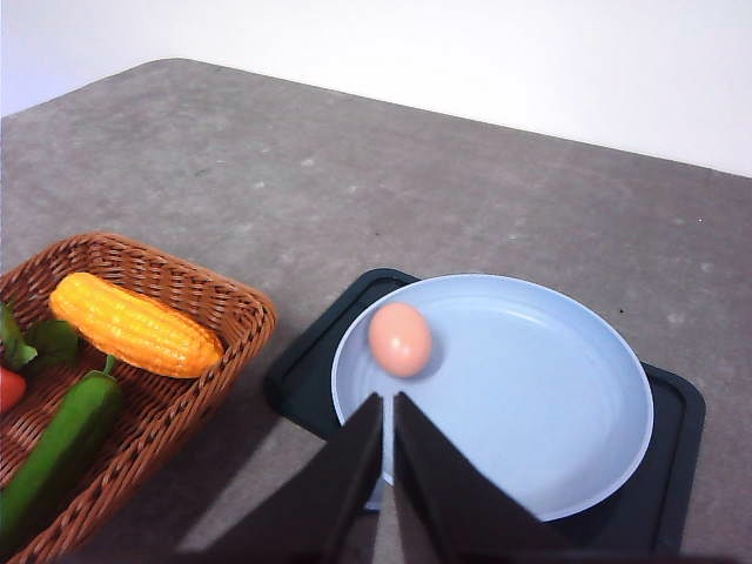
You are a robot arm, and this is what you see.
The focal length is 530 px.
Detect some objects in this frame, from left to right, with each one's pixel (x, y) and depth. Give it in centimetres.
- red tomato: [12, 385]; 33.5 cm
- green pepper: [86, 415]; 30.4 cm
- yellow corn cob: [140, 330]; 34.4 cm
- brown wicker basket: [160, 413]; 34.9 cm
- orange egg: [398, 336]; 35.0 cm
- light blue plate: [535, 388]; 36.2 cm
- black tray: [649, 512]; 30.1 cm

